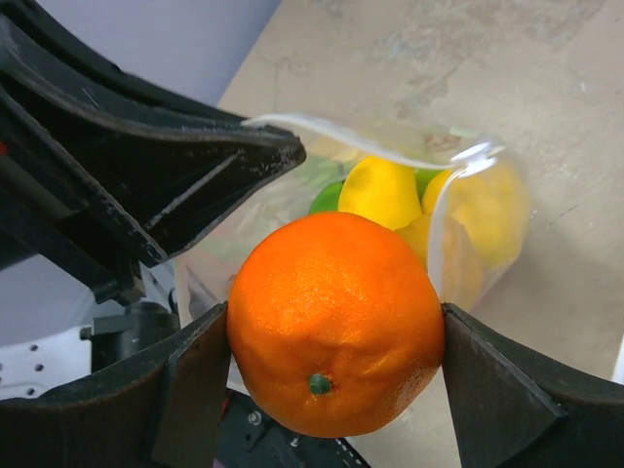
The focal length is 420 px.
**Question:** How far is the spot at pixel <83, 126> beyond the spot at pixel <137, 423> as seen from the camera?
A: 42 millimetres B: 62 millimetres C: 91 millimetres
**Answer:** B

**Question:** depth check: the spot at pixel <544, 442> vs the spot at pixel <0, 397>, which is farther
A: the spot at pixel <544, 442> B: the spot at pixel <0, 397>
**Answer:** B

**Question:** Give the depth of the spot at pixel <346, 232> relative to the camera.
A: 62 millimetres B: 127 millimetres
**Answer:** B

